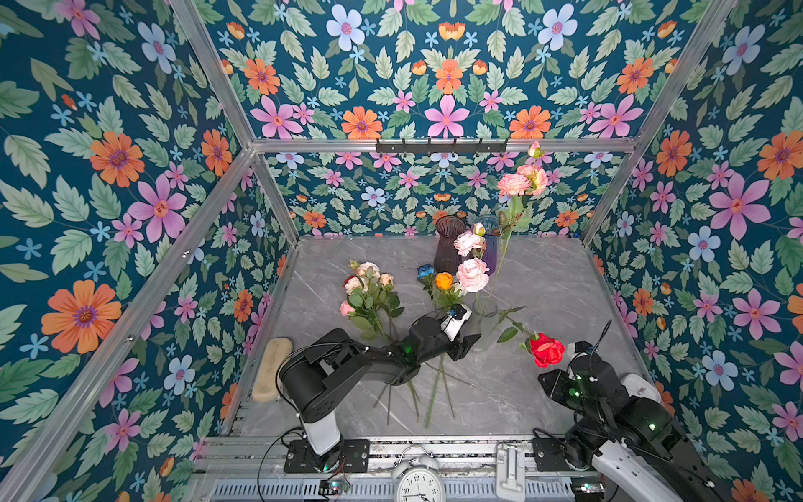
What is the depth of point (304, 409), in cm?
45.7
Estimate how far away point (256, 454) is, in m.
0.763
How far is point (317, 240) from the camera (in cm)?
123.8
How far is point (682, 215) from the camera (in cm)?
80.8
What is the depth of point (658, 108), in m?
0.852
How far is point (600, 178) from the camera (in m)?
1.063
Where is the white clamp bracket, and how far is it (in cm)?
(511, 462), 72.7 cm
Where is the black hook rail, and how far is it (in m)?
(404, 147), 0.936 m
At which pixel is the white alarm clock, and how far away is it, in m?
(418, 467), 0.691 m
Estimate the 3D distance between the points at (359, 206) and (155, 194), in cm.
60.2
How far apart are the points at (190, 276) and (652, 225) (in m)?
1.268
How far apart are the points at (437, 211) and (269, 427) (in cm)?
85.5
